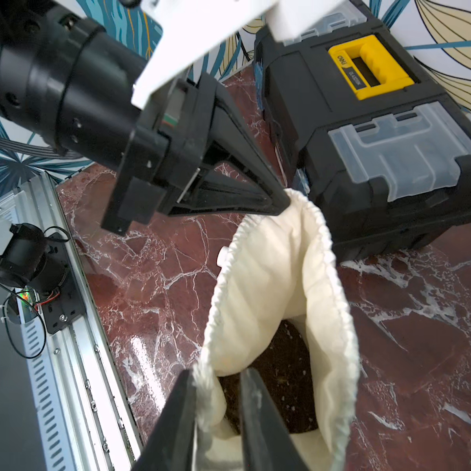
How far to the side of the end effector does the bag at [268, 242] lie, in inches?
right: 1.4 inches
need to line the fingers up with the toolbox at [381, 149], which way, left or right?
right
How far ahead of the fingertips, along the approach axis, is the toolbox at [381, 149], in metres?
0.246 metres
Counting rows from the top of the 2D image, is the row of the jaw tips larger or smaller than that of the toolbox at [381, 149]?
larger
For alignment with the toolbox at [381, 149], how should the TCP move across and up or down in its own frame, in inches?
right: 7.3 inches, up: 1.2 inches
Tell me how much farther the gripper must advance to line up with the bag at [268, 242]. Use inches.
3.8 inches
